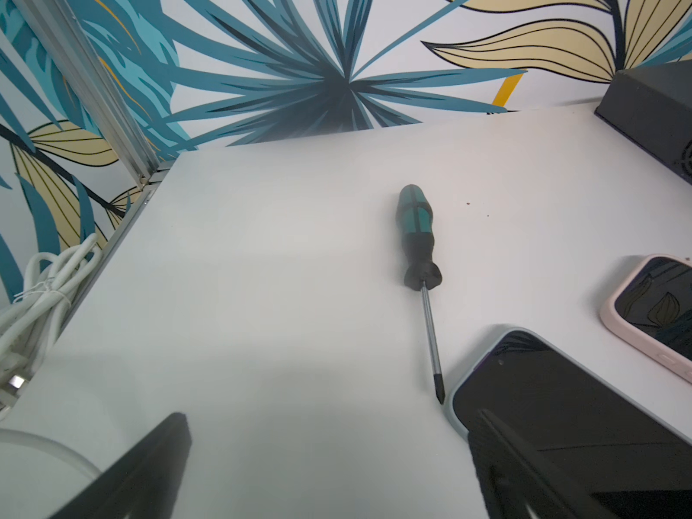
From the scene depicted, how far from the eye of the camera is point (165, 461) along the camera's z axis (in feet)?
0.261

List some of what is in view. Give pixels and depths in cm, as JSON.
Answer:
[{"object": "screwdriver", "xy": [417, 233], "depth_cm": 22.4}]

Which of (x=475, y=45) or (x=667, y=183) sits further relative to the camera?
(x=475, y=45)

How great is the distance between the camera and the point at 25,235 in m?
0.270

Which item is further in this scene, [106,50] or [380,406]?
[106,50]

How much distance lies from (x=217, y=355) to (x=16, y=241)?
0.252 metres

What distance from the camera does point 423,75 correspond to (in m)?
0.371

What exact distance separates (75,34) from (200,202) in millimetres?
233

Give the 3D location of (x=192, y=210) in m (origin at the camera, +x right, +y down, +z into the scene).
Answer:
(-0.173, -0.051, 0.315)

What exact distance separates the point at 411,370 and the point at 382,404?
0.087ft

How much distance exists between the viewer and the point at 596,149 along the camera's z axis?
1.037 feet

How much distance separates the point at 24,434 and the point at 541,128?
1.736 feet

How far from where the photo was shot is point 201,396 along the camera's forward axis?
18.3cm

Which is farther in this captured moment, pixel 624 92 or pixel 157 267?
pixel 624 92

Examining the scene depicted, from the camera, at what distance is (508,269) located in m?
0.226

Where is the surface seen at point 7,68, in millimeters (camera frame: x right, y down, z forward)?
(-338, -178, 267)

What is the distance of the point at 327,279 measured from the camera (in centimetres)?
23.5

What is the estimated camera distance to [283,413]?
17.3cm
